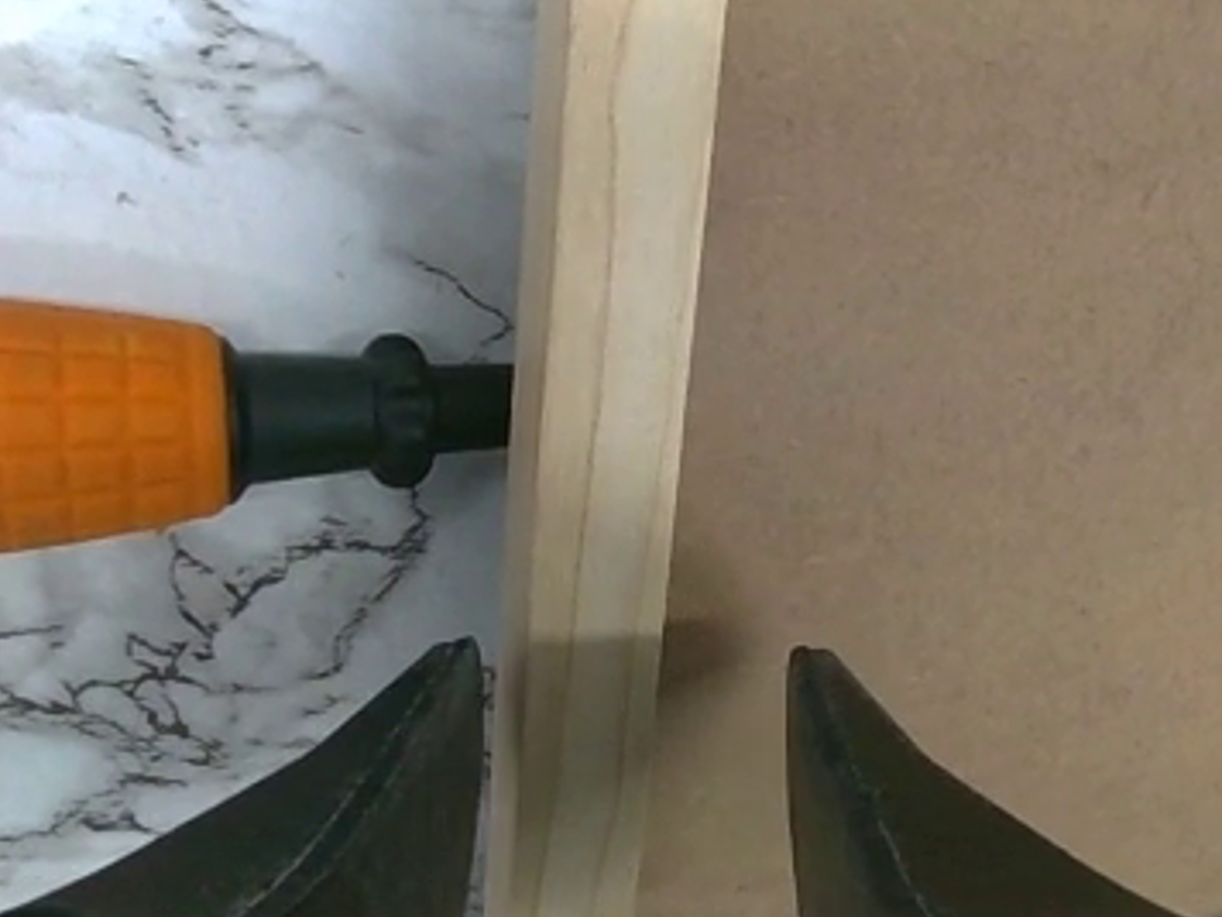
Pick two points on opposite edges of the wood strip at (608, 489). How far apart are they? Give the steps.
Real size: about 1.7 cm
Edge pixels: (512, 484), (673, 494)
Size in the image = sqrt((673 - 512)^2 + (494 - 484)^2) = 161 px
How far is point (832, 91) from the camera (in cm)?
16.2
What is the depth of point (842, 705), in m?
0.123
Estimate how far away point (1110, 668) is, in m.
0.197
